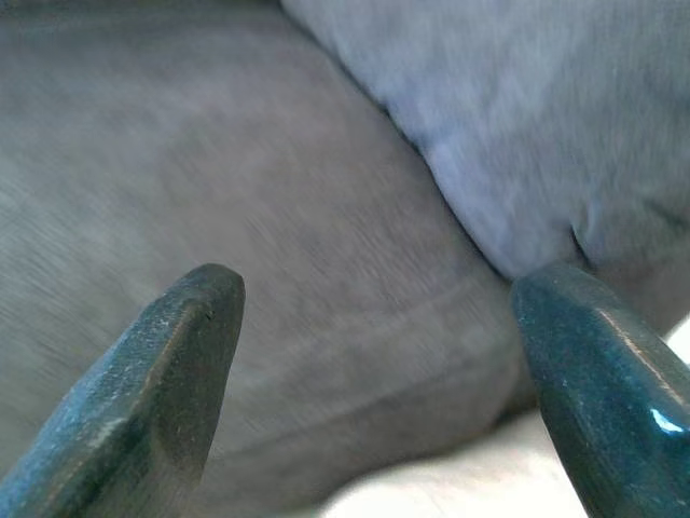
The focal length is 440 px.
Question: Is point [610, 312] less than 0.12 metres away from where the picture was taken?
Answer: yes

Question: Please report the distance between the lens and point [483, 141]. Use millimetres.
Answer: around 216 millimetres

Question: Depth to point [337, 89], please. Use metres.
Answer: around 0.323 metres

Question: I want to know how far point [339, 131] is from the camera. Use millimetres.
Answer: around 281 millimetres

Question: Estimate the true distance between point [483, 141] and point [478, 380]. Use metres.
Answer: around 0.134 metres

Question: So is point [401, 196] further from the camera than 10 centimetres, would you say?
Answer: yes

